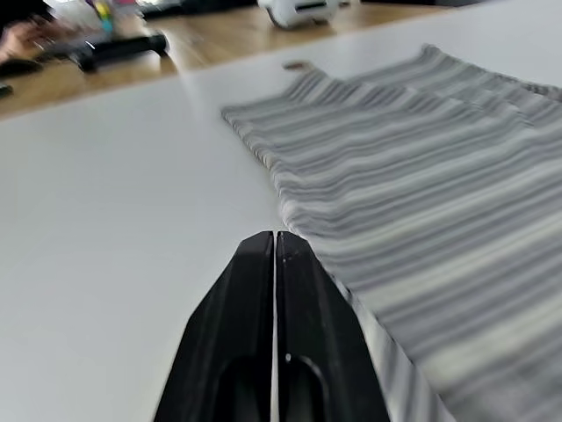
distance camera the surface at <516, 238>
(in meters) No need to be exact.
0.16 meters
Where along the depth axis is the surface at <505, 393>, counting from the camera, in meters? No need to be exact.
0.11 meters
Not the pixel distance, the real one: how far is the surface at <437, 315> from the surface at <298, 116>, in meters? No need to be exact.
0.25 meters
